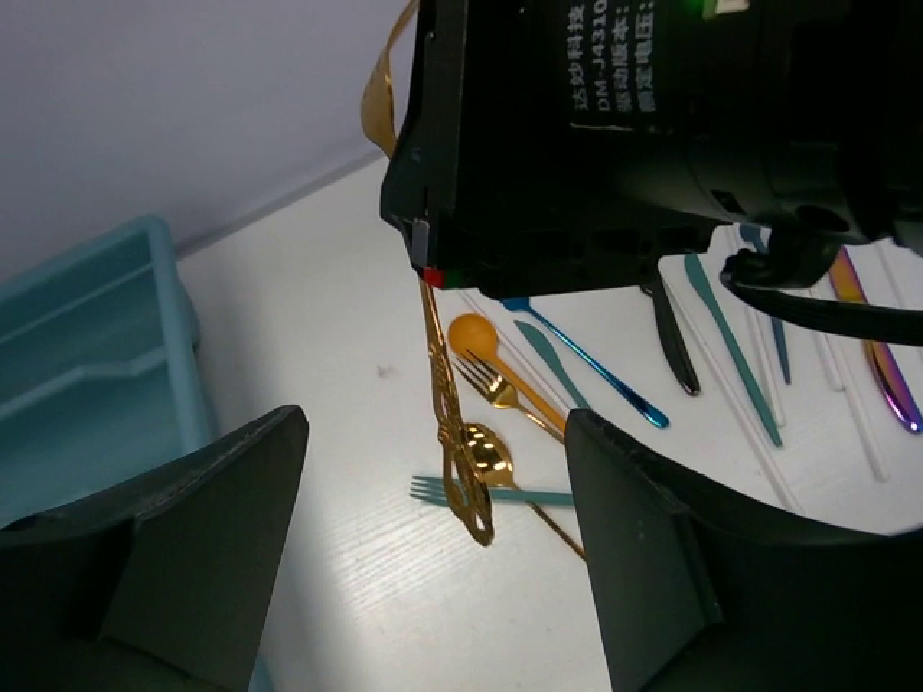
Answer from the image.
Sweeping across the picture rightward, which of the teal knife seen at (694, 265) or the gold spoon seen at (492, 454) gets touched first? -> The gold spoon
To pan the camera from the black knife seen at (668, 327) toward the gold fork seen at (482, 375), which way should it not turn, right or left? -> Right
Which piece, left or right, would the gold spoon seen at (492, 454) land in if the picture were sliced top to bottom at a point between the gold spoon seen at (492, 454) and the black knife seen at (668, 327)? -> Left
With y growing downward, would a filter keeping objects whose y is smaller than the y of the gold spoon seen at (492, 454) keep the teal knife seen at (694, 265)? -> Yes
